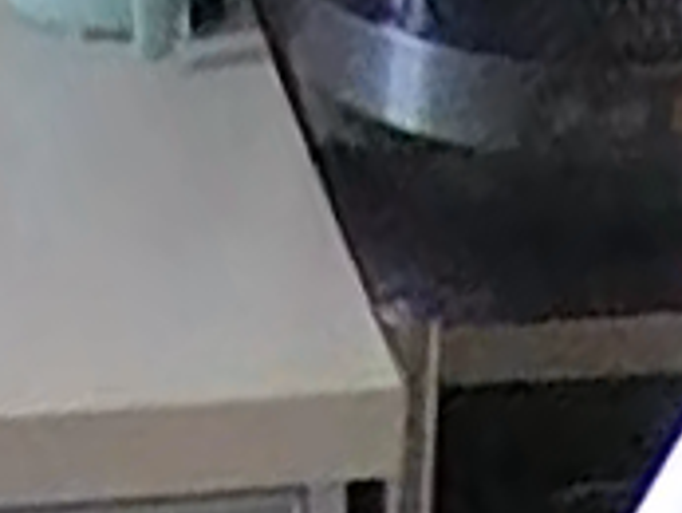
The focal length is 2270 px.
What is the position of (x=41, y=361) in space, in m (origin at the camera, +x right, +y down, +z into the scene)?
(-0.198, 0.069, 1.494)

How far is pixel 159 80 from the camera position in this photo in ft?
4.741

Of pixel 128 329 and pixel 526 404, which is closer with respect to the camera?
pixel 526 404

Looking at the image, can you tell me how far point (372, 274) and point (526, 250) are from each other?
76 mm

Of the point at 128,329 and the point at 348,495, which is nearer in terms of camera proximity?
the point at 348,495

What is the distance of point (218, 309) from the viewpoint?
1.585 meters

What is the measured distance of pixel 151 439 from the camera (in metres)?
1.056

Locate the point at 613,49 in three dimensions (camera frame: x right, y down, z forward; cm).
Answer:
(12.9, -9.9, 109.4)

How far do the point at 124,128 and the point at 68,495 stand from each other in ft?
1.466

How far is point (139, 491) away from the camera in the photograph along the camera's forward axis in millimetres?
1070

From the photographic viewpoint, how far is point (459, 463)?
114.9cm

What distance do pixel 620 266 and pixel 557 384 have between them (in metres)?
0.067

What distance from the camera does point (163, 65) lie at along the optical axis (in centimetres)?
144.5

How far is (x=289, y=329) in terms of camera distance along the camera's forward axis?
1.633 meters

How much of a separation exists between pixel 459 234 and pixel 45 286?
0.452 metres

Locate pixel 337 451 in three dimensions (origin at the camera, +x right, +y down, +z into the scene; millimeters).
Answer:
(-2, 94, 1099)

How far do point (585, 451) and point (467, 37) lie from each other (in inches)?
8.96

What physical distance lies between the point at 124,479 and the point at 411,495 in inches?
6.12

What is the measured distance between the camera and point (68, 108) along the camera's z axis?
4.724 feet

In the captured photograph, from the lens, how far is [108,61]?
4.693 ft
